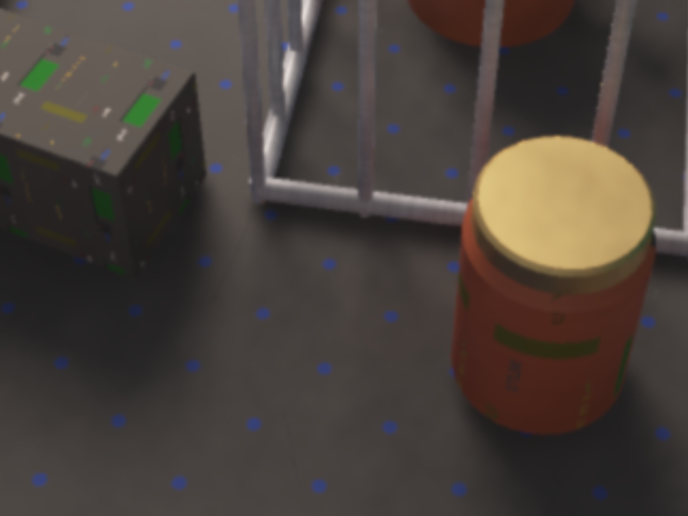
What's the z-distance of the surface at (512, 363) from the camera? No need to be exact.
Answer:
Around 57 cm.
Estimate depth: the jar at pixel (550, 284). No need to be exact.
Answer:
Maybe 53 cm.
Check whether the distance from the camera to the surface at (67, 246) exceeds 30 cm. True or false?
Answer:
True
